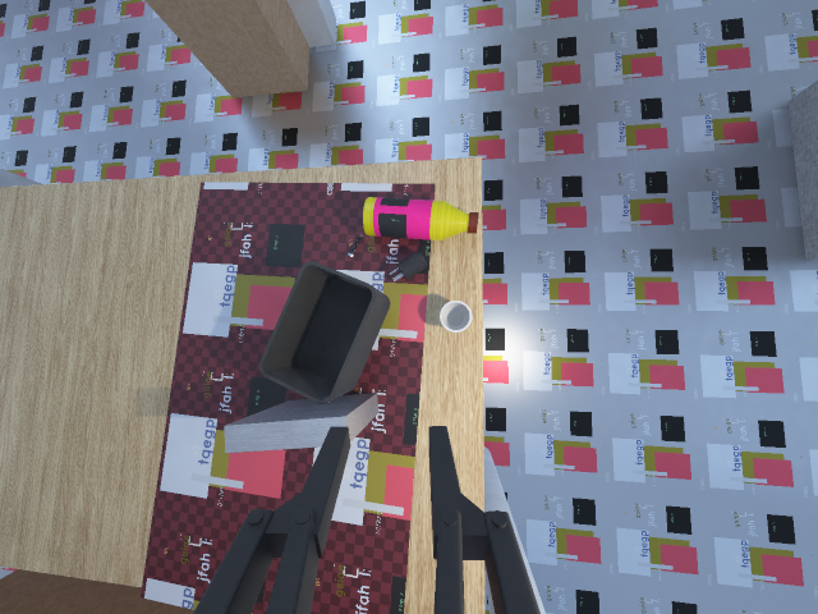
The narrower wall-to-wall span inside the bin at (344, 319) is 102 mm.
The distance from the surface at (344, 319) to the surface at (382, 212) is 174 mm.
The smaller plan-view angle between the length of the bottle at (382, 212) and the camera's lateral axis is 7 deg.
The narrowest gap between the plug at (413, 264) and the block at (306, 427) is 172 mm.
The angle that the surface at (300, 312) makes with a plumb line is 0 deg.
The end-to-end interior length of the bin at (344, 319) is 156 mm.
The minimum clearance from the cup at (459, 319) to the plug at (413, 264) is 67 mm.
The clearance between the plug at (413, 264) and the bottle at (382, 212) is 17 mm.
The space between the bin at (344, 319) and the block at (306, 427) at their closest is 6 mm.
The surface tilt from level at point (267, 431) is 0 deg.
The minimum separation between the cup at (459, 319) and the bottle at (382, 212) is 94 mm.
